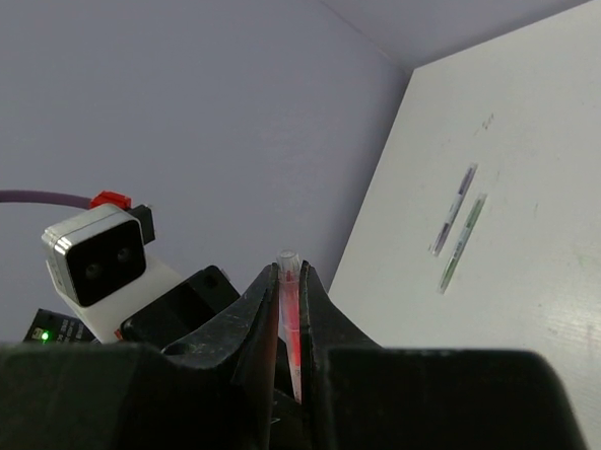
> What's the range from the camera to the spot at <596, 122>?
47.3 centimeters.
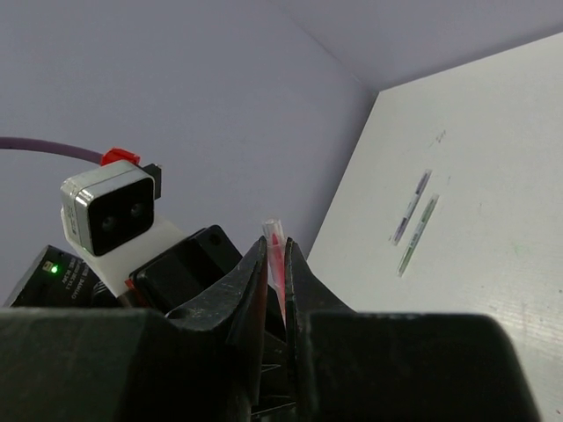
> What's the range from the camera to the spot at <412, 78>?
81.3 centimeters.
